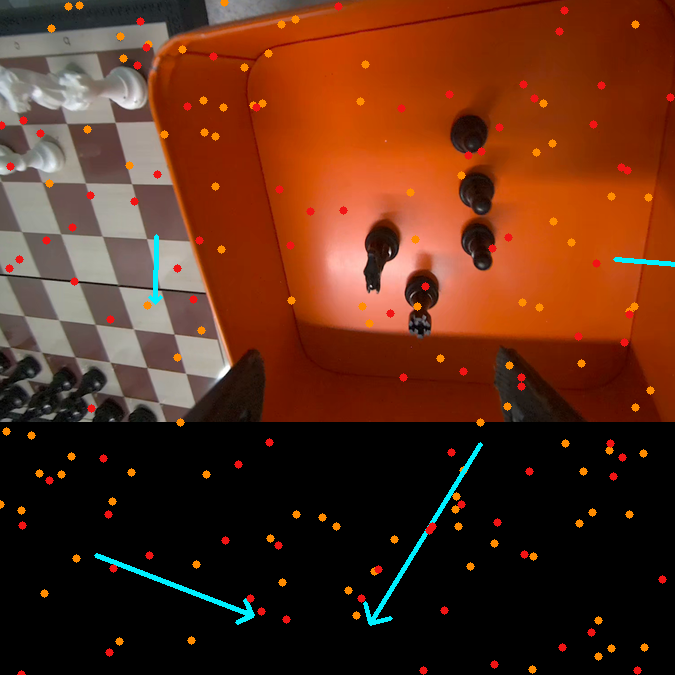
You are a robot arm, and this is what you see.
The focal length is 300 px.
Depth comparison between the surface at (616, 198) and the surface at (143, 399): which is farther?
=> surface at (143, 399)
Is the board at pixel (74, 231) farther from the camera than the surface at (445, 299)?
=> Yes
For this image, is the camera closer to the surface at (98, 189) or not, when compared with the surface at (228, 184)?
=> No
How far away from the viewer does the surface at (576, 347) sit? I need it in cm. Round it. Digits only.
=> 15
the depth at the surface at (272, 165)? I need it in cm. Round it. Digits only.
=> 16
